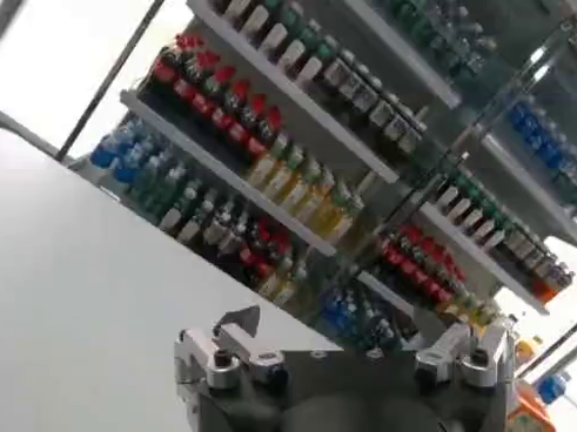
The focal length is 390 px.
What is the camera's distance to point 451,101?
1.358 m

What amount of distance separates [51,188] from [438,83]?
1235 millimetres

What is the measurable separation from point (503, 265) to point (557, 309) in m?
0.971

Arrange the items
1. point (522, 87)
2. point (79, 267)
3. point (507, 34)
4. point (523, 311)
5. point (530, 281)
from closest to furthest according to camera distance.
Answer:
point (79, 267) → point (522, 87) → point (507, 34) → point (530, 281) → point (523, 311)

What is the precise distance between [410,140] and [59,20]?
155.9 cm

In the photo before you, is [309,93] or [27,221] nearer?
[27,221]

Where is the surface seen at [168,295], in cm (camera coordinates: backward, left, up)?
(-50.3, 15.1, -10.1)

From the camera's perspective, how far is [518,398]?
968mm

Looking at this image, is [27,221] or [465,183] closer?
[27,221]

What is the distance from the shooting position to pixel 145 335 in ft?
1.389

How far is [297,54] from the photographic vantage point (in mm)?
1259

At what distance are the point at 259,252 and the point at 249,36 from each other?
0.733 metres

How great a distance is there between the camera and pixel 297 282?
1490 millimetres

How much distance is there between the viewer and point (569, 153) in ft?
4.808

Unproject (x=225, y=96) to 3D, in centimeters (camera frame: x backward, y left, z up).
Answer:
(-129.0, 20.4, 39.0)

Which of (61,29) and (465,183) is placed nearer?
(465,183)

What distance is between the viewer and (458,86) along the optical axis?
1.362 metres

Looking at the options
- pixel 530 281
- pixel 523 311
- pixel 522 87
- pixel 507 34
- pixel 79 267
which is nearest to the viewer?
pixel 79 267

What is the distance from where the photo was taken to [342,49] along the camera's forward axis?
1.289 metres

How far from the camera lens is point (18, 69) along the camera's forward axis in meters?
1.778

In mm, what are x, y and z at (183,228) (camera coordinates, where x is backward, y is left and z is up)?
(-1391, 364, -44)

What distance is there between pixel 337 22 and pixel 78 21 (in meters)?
1.119

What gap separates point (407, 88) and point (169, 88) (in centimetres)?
86.6
